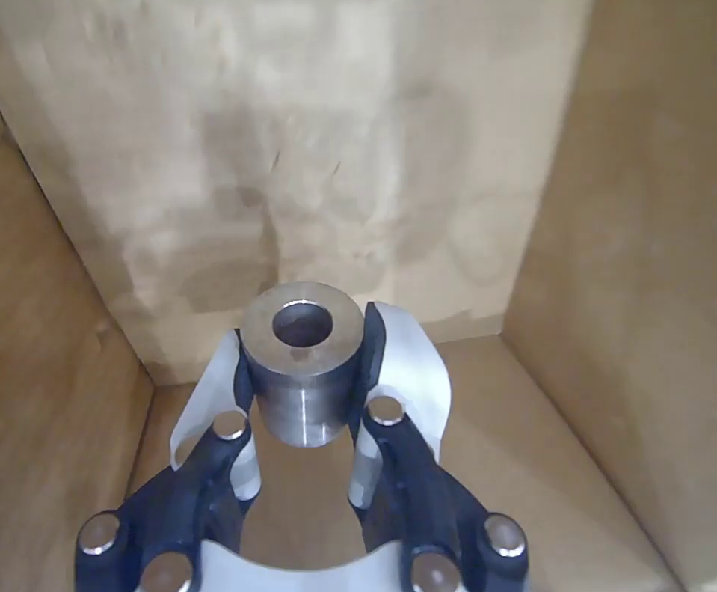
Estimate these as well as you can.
Input: Does pixel (510, 271) or the short hollow metal sleeve at pixel (300, 402) sit farther from the camera?
Output: Pixel (510, 271).
Input: how far away is pixel (390, 78) from the camera in this shot
Measure in cm. Roughly is fine.
Output: 15 centimetres.
Input: Pixel (328, 106) or pixel (450, 498), which one's closer?
Output: Pixel (450, 498).
Input: What distance is pixel (442, 25) from the camera at? Measure in cm. Roughly is fine.
Output: 14 centimetres.
Input: Distance of pixel (697, 588) from the lens? Measure in cm. Roughly is fine.
Output: 13 centimetres.
Input: From where this photo was taken, how far away is pixel (440, 1)? Measure in cm. Roughly is fine.
Output: 14 centimetres.
